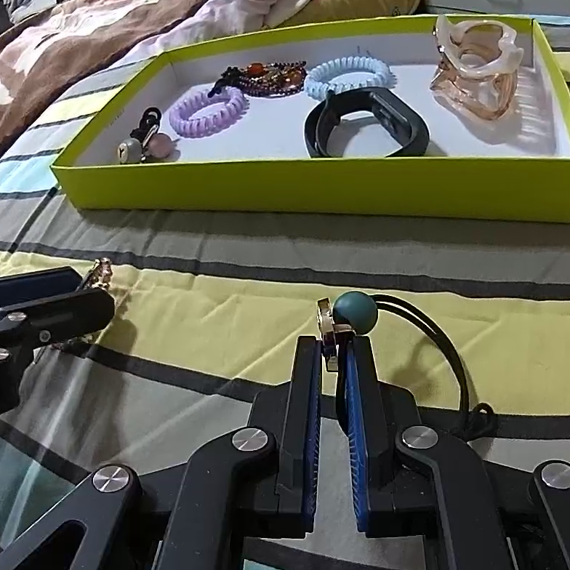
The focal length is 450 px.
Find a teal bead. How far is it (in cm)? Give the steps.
Pixel: (353, 307)
Edges: (337, 298), (376, 323)
Apparent size = √((376 − 337)² + (323 − 298)²) = 46 px
Real size ≈ 1.3 cm
Depth = focal length × real size ÷ apparent size = 450 × 1.3 ÷ 46 = 12.7 cm
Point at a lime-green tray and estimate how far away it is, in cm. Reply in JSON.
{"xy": [257, 166], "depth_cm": 18.3}
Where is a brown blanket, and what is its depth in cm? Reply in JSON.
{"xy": [107, 14], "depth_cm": 95.7}
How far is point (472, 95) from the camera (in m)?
0.204
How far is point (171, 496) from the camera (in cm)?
6.5
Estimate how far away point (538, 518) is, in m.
0.057
